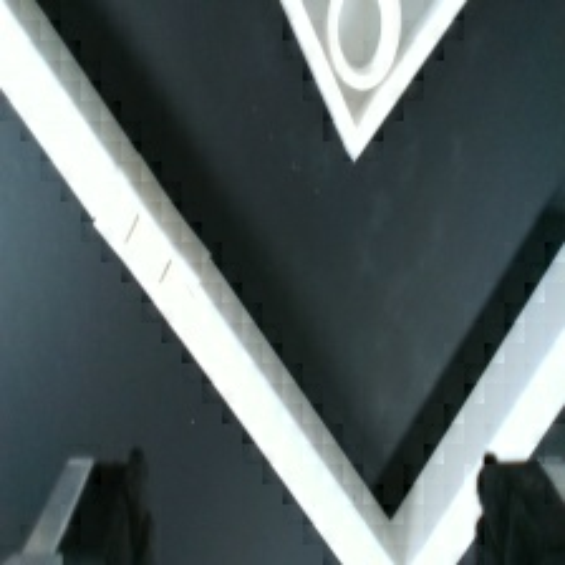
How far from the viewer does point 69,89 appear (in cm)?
19.2

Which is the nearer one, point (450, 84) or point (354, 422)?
point (450, 84)

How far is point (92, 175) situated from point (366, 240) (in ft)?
0.48

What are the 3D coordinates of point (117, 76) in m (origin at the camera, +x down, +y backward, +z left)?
(-0.061, -0.215, 0.091)

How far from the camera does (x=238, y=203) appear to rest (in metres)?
0.23

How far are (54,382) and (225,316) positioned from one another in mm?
116

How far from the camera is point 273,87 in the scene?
0.22 metres

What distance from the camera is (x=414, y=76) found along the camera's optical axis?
0.21 meters

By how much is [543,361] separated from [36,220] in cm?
28.1

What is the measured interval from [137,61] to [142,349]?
0.09 m

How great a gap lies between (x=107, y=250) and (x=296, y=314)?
0.11 metres

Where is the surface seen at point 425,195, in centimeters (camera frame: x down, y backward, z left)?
(-2.6, -22.5, -7.8)

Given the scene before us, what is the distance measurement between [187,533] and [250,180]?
0.449 feet

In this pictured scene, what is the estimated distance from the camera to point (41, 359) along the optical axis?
0.24 m

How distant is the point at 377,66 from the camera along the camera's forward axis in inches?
7.37

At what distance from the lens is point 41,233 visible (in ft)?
0.75

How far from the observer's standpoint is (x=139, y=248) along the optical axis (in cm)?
20.1

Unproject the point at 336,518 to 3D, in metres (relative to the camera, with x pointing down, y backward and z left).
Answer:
(0.077, -0.227, -0.029)

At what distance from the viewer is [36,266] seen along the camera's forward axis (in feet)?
0.76

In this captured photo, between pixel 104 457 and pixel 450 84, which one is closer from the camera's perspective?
pixel 450 84
